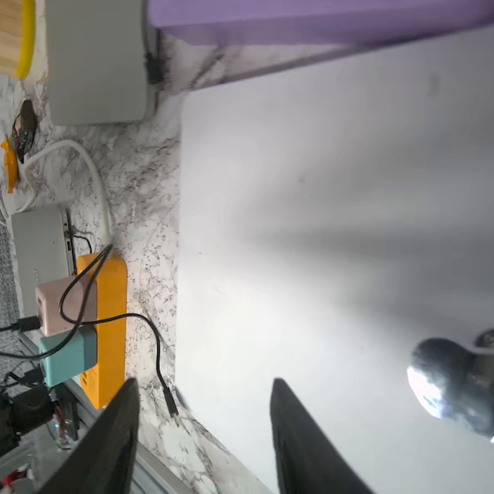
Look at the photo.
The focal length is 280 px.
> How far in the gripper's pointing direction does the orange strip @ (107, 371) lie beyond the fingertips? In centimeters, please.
14.2
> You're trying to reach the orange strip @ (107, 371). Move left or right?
left
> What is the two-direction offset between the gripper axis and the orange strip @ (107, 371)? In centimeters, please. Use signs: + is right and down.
(-10.7, 16.0)
